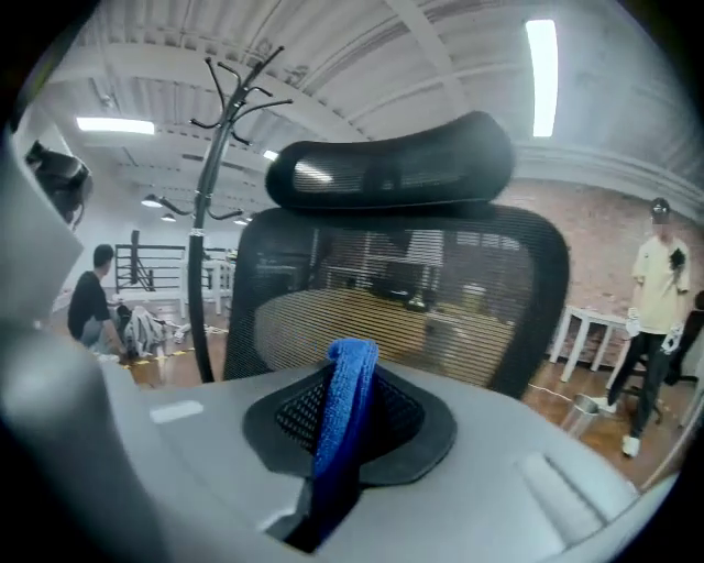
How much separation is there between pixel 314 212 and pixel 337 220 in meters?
0.05

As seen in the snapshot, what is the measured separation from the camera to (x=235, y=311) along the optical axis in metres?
0.29

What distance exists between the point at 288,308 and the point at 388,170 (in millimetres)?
264

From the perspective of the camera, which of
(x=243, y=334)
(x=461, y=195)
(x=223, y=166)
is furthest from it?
(x=223, y=166)

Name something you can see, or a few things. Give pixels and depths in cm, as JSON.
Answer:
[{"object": "blue cloth", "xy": [352, 368], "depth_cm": 8.8}]

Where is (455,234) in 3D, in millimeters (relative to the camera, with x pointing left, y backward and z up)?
(-124, -181, 53)

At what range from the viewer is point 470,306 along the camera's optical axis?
0.561 ft

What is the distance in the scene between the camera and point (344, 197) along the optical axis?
24.3 centimetres

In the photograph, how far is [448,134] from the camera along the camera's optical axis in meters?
0.16

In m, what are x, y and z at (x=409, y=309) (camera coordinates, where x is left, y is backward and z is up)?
(-0.071, -0.202, -0.039)

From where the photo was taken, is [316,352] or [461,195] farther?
[316,352]

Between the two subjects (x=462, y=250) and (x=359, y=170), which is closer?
(x=462, y=250)

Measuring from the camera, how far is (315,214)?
268mm

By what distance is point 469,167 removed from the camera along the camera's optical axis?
153mm

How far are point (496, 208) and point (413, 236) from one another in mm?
113

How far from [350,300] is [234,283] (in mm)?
244

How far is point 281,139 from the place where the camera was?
237.1 centimetres

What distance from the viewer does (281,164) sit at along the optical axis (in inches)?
10.16
